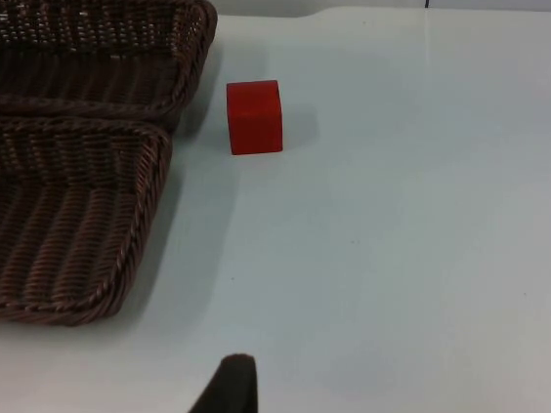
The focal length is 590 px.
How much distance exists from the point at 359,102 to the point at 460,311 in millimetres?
264

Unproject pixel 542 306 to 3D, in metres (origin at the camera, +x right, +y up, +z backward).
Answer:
(0.202, -0.075, -0.448)

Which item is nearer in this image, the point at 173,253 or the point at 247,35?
the point at 173,253

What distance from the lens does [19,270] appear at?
47.4 cm

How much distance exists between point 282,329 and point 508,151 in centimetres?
28.4

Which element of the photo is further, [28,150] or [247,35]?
[247,35]

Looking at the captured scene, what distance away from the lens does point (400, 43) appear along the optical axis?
69.3 centimetres

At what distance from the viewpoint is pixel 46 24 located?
665 millimetres

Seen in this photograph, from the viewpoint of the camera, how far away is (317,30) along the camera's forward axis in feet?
2.358

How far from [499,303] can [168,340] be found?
0.252 meters

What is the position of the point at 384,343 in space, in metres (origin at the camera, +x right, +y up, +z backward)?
(0.080, -0.100, -0.432)

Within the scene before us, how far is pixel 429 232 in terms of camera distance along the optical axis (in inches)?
19.76

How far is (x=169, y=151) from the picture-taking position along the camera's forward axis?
49.5cm

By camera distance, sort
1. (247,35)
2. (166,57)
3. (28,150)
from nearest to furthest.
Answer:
(28,150) → (166,57) → (247,35)

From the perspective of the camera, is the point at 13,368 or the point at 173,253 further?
the point at 173,253

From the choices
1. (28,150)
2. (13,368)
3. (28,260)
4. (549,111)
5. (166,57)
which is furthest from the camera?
(166,57)

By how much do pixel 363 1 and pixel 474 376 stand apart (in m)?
0.501

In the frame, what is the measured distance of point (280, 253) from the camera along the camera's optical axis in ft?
1.619

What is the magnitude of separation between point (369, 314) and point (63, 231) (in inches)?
10.27

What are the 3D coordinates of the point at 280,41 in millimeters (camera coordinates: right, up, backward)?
(6, 192, -706)

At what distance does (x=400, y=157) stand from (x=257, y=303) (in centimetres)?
20.8

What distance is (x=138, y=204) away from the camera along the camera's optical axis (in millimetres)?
452

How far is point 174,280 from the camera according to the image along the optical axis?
1.570 feet
